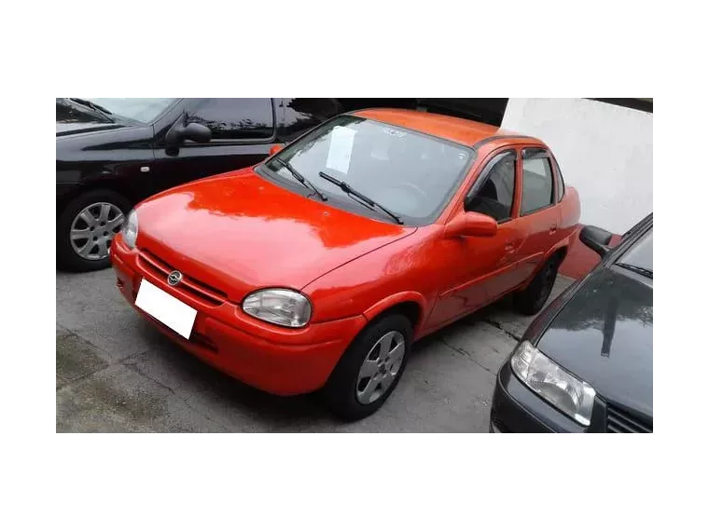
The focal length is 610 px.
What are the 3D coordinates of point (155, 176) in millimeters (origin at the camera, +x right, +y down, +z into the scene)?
(-1533, -686, 4664)

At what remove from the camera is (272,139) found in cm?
541

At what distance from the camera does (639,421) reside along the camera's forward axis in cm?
242

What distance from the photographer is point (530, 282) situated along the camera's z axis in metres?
4.99

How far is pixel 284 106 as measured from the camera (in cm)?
542

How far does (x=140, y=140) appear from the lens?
4586 millimetres

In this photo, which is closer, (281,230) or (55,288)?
(281,230)

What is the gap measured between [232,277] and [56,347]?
1.35m

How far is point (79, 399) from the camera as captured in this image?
309 cm

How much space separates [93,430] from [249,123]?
10.3 ft

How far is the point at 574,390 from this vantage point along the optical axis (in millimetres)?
2598

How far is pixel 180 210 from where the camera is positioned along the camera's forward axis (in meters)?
3.42

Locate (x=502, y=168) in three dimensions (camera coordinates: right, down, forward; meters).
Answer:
(1.00, -0.66, 4.10)

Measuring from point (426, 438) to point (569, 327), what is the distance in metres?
0.99

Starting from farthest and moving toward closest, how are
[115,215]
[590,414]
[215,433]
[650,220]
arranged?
1. [115,215]
2. [650,220]
3. [215,433]
4. [590,414]

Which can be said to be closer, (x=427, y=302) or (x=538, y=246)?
(x=427, y=302)

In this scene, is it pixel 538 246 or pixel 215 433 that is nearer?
pixel 215 433

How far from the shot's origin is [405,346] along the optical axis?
3.43 meters

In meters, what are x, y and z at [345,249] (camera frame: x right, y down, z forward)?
(-0.05, -0.08, 3.11)

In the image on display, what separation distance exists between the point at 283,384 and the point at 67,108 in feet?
10.2

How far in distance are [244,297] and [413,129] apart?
1.88 metres

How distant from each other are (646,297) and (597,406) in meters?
0.85

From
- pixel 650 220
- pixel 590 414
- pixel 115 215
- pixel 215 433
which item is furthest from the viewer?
pixel 115 215
